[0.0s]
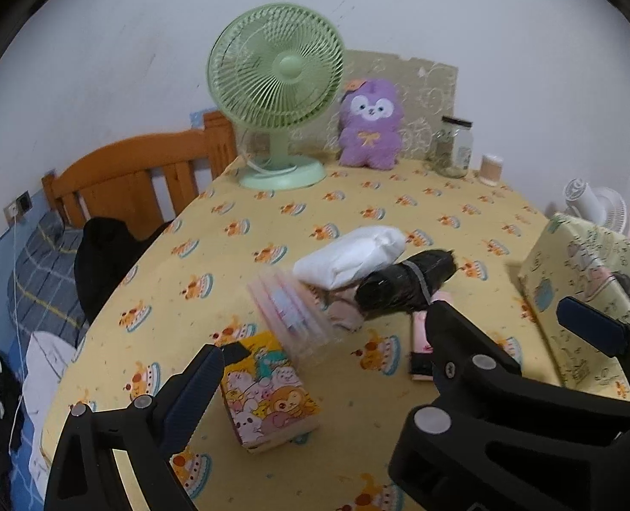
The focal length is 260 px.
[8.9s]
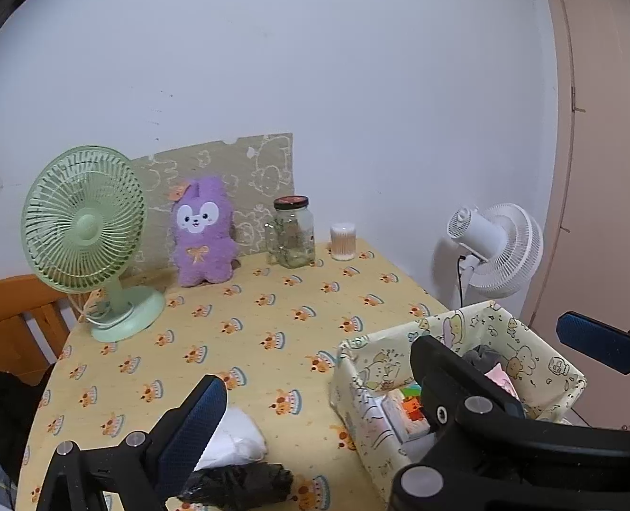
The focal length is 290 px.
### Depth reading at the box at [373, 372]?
Approx. 0.260 m.

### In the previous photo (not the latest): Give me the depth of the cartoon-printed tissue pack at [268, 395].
Approx. 0.136 m.

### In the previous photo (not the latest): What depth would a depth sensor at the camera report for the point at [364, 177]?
Approx. 0.493 m.

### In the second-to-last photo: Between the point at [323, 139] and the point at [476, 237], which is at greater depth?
The point at [323, 139].

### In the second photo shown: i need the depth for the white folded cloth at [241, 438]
Approx. 0.223 m.

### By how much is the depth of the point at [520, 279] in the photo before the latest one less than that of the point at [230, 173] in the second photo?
0.393 m.

